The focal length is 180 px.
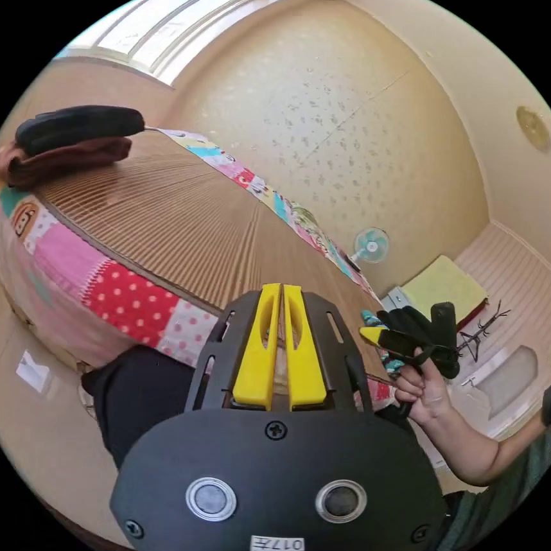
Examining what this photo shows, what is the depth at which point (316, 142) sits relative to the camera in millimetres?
1935

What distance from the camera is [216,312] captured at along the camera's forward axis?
1.071 ft

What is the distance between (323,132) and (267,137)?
27.60 inches

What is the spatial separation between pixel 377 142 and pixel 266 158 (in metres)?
1.530

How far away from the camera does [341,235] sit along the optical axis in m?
2.616

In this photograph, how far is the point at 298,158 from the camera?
6.743 feet

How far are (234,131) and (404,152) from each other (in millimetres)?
2365

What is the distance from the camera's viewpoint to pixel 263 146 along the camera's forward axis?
1.966 metres

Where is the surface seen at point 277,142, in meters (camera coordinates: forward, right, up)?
(1.938, -0.002, 1.664)

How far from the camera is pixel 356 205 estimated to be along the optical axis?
7.782 ft

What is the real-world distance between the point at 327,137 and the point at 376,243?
5.106 ft

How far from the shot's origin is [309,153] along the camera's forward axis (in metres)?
2.019

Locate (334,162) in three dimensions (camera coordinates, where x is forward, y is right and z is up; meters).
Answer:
(2.070, 0.746, 1.497)

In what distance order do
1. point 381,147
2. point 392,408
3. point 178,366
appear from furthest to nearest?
point 381,147, point 392,408, point 178,366

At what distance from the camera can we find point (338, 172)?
7.012 ft

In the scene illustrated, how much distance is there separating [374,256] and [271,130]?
212.4 cm

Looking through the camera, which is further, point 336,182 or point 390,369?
point 336,182

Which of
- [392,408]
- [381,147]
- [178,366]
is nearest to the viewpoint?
[178,366]

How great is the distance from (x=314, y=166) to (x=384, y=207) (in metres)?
1.221

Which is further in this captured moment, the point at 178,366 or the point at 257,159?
the point at 257,159

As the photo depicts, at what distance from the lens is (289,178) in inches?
85.89

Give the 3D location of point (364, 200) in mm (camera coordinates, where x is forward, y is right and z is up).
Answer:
(2324, 1266, 1115)
